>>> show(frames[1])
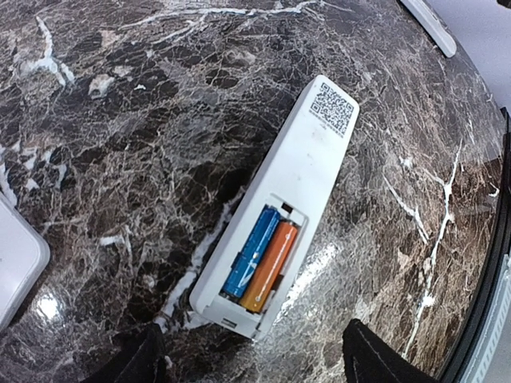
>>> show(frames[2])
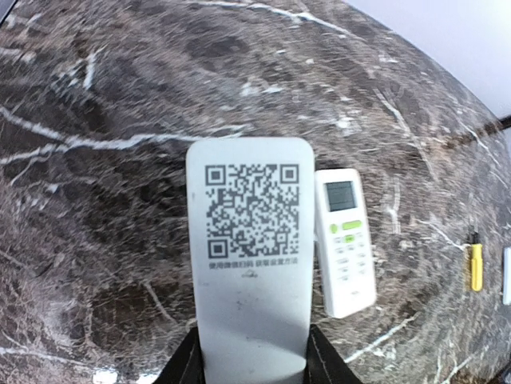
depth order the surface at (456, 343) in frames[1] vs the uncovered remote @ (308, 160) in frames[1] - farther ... surface at (456, 343) in frames[1]
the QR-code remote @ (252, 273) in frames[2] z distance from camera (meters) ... 0.074
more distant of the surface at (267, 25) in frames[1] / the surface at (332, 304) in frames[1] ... surface at (267, 25) in frames[1]
